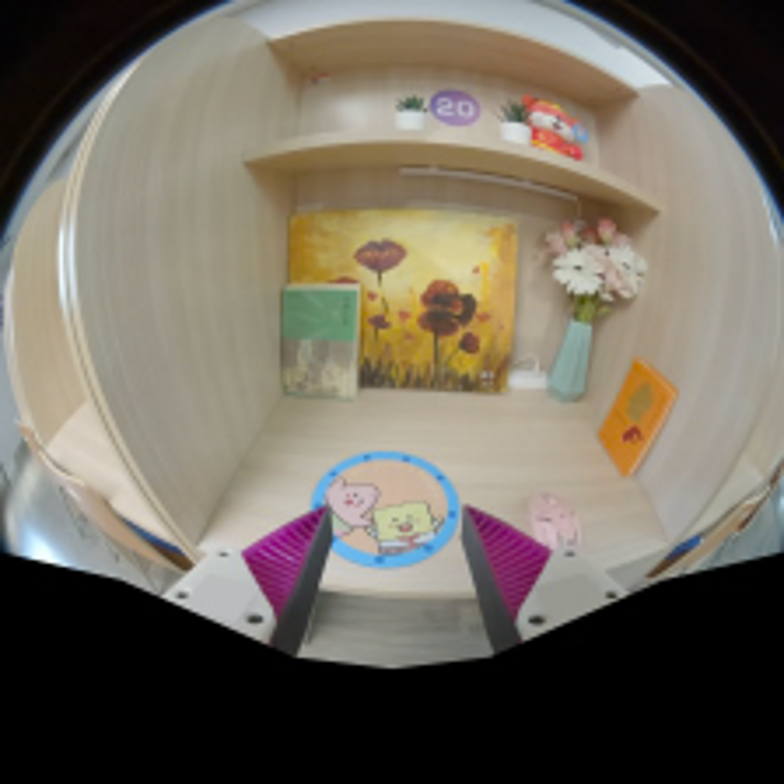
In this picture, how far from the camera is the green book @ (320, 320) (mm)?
roughly 609 mm
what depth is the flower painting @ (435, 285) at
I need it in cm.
roughly 60.4 cm
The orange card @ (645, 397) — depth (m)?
roughly 0.400 m
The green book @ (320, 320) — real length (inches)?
roughly 9.5 in
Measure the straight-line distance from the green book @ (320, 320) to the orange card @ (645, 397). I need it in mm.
roughly 652 mm
